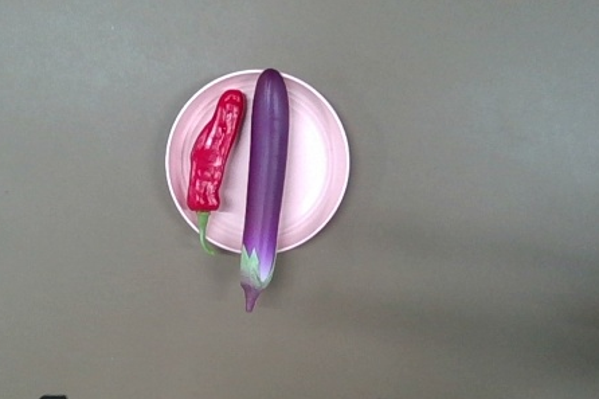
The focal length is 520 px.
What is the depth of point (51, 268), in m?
0.616
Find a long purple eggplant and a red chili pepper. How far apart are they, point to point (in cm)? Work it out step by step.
Long purple eggplant: at (270, 108), depth ≈ 52.5 cm
Red chili pepper: at (214, 144), depth ≈ 55.1 cm
Gap across the image ≈ 6.7 cm
Depth gap = 55.1 - 52.5 = 2.6 cm
Total distance = sqrt(gap across the image^2 + depth gap^2) = sqrt(6.7^2 + 2.6^2) = 7.2 cm
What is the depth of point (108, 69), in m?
0.572
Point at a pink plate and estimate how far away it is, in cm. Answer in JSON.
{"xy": [318, 153], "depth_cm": 57.0}
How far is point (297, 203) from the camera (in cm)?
58.1
